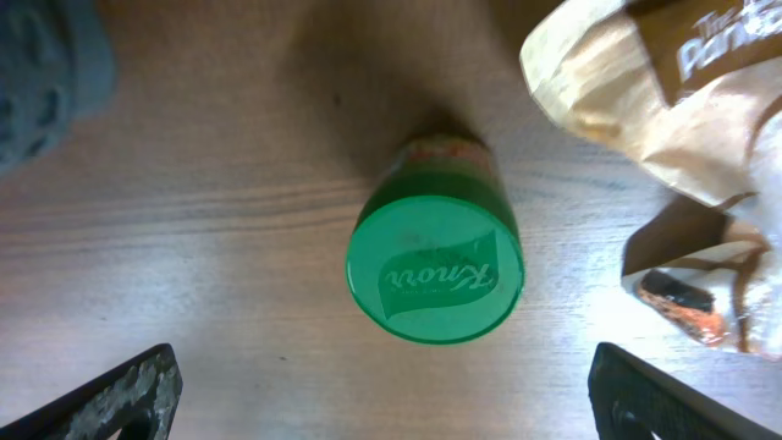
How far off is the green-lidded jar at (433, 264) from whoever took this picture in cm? 14.3 cm
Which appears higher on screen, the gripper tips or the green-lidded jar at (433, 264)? the green-lidded jar at (433, 264)
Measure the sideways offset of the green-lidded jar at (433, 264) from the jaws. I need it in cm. right: 1.6 cm
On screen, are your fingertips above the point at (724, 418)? yes
